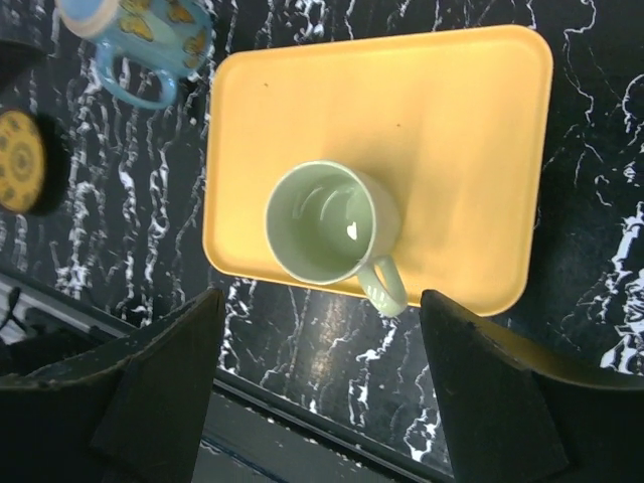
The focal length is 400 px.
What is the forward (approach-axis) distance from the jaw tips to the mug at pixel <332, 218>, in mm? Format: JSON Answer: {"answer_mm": 168}
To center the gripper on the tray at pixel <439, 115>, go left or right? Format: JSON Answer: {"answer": "right"}
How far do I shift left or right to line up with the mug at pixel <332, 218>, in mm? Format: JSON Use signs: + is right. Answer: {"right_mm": 8}
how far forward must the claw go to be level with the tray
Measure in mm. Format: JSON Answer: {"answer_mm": 208}
